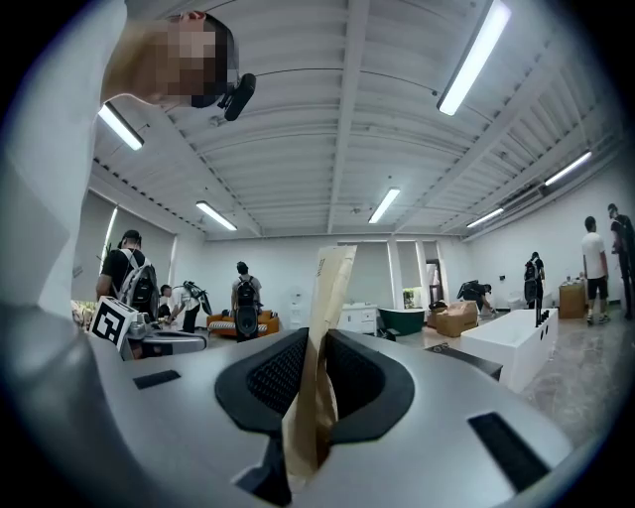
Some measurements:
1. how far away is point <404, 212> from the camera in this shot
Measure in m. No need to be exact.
The depth is 3.3 m.
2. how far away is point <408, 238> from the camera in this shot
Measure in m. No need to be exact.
The depth is 4.1 m.
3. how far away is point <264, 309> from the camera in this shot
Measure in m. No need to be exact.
The depth is 3.7 m.
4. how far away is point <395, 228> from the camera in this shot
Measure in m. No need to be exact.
The depth is 3.9 m.
